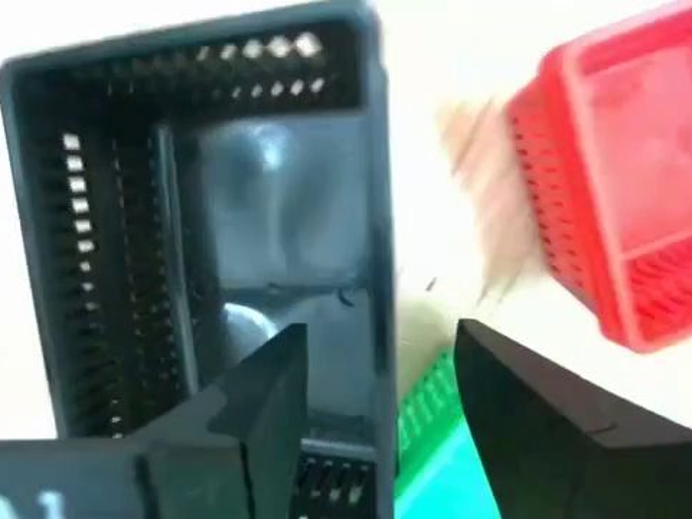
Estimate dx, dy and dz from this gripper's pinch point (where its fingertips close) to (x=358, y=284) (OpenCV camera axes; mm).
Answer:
(-3, -7, 107)

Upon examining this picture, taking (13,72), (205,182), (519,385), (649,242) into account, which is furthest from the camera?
(649,242)

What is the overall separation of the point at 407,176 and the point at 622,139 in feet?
0.347

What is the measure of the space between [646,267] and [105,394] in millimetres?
238

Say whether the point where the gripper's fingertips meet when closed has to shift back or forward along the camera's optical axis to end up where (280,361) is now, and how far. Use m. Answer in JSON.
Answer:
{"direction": "back", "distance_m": 0.028}

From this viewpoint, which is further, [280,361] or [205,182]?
[205,182]

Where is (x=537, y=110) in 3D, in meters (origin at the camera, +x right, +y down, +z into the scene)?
(0.076, -0.059, 0.186)

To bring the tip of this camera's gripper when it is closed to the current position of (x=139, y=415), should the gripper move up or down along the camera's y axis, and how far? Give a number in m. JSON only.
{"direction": "down", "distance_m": 0.044}

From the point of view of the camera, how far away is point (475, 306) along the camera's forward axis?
0.234 m

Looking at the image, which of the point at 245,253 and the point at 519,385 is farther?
the point at 245,253

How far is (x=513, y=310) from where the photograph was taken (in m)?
0.238

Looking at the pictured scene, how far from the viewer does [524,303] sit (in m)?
0.238

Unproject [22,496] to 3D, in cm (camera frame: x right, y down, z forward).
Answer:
(-2.4, 1.7, 3.3)

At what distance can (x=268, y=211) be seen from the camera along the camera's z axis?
20.7 centimetres

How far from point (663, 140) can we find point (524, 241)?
8.2cm

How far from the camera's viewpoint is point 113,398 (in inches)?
6.72

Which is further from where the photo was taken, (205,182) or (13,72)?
(205,182)

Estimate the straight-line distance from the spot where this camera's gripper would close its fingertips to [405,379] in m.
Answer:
0.134

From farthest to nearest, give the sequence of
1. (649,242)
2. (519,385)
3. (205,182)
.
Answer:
(649,242)
(205,182)
(519,385)

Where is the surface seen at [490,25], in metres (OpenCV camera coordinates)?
(0.065, -0.106, 0.210)

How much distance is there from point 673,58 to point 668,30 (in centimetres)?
4.5

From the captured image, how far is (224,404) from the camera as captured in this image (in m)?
0.066

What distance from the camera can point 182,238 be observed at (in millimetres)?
204

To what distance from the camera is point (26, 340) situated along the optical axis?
207 mm

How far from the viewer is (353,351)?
221mm

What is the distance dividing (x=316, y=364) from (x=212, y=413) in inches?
6.20

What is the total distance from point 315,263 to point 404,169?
0.197 feet
